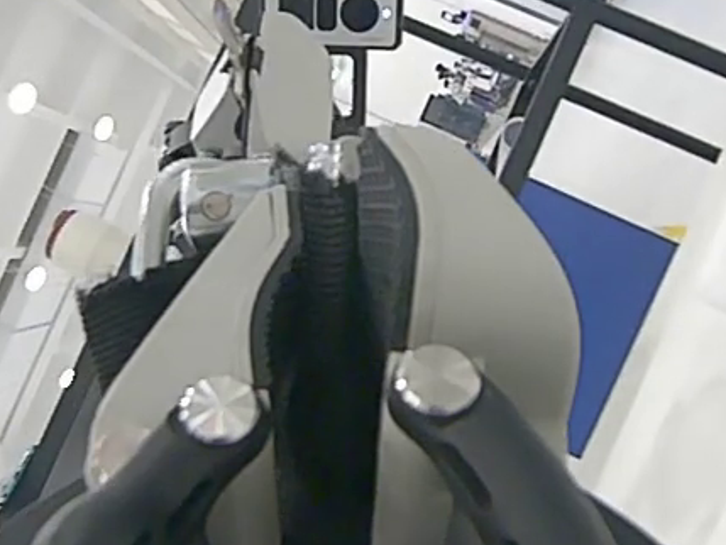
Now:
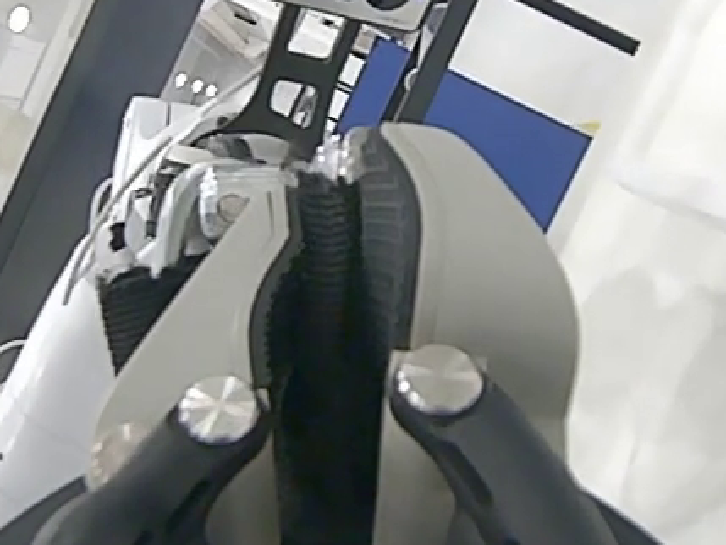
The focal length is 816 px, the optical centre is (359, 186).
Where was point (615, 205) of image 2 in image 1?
[702, 320]
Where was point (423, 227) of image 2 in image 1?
moved
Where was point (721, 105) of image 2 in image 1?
out of view
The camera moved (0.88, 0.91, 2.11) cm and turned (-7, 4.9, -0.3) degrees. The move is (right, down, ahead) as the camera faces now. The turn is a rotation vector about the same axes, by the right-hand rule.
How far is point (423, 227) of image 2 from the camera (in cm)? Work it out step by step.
In image 1: it moved, so can't triangulate
Depth ≈ 10.9 cm
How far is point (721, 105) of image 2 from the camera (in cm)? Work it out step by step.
In image 1: out of view, so can't triangulate
Depth ≈ 38.6 cm
